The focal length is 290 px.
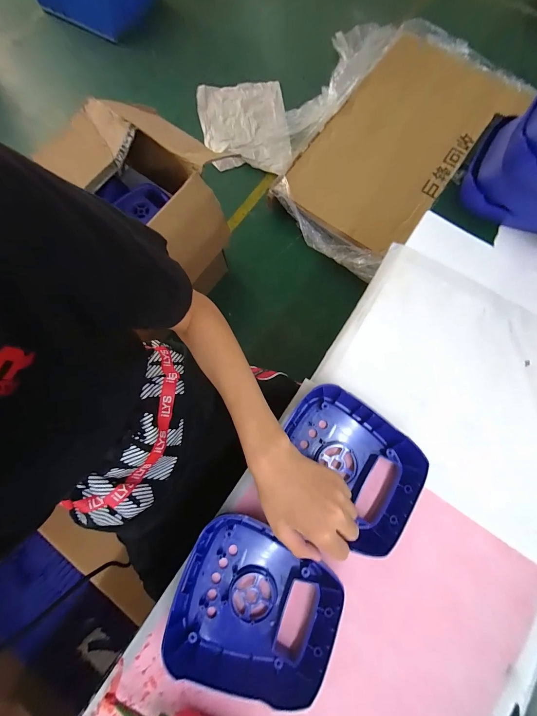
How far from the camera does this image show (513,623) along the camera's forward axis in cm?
34.5

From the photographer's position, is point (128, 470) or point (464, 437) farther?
point (128, 470)

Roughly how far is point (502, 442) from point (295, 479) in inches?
12.87

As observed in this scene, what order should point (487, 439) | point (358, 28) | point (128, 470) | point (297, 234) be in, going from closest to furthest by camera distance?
1. point (487, 439)
2. point (128, 470)
3. point (297, 234)
4. point (358, 28)

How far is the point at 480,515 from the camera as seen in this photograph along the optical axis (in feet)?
1.19

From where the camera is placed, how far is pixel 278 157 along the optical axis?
1.40m

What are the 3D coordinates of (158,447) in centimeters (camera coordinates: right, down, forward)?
(-17.7, 14.5, 46.4)

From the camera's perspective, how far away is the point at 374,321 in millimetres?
425

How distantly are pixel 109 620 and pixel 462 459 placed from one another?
3.574 ft

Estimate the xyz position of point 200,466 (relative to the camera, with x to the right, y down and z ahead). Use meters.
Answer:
(-0.120, 0.192, 0.506)

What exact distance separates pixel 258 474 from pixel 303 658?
0.22 meters

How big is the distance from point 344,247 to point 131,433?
1.05 metres

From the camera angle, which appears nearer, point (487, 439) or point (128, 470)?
point (487, 439)

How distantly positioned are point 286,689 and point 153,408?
372 millimetres

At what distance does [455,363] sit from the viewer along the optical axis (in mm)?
430

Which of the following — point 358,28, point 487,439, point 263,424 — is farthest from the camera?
point 358,28

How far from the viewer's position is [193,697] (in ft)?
1.06

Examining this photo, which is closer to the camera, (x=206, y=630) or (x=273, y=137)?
(x=206, y=630)

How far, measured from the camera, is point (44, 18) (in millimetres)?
1707

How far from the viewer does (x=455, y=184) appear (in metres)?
0.48

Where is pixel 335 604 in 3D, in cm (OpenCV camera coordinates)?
(7.4, 27.5, 31.5)

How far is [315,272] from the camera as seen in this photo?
129.0 cm

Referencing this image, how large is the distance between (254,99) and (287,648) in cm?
202.9
